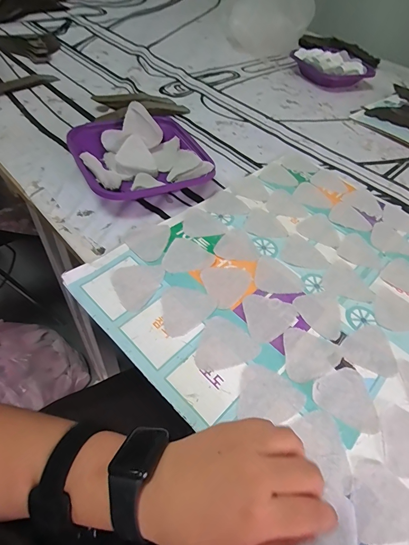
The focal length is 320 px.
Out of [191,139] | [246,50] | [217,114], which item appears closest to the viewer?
[191,139]

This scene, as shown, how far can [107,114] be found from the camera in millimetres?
594

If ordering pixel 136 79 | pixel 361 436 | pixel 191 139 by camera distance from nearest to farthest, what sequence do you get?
pixel 361 436
pixel 191 139
pixel 136 79

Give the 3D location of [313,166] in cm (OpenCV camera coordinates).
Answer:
(19.5, -18.9, 56.7)

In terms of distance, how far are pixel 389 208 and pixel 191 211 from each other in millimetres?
322

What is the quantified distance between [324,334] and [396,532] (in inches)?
6.57

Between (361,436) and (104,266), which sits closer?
(361,436)

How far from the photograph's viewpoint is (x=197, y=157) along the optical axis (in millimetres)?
483

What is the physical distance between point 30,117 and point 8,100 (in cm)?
9.2

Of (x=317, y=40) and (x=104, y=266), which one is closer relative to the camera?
(x=104, y=266)

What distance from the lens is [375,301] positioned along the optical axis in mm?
384

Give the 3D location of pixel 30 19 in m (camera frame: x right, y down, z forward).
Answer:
(-0.516, -0.753, 0.943)

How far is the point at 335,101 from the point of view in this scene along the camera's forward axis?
75.7 cm

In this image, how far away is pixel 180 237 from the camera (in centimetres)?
41.4

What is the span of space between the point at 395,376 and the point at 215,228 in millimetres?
269

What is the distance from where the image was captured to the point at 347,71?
0.77 metres

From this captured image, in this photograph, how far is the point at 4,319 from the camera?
95.5cm

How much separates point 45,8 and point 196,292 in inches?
45.18

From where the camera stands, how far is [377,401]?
0.30 meters

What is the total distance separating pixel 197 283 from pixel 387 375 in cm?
22.1

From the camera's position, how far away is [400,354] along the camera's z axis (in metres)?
0.34

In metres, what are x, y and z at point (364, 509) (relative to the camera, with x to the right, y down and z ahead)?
(0.126, 0.187, 0.250)
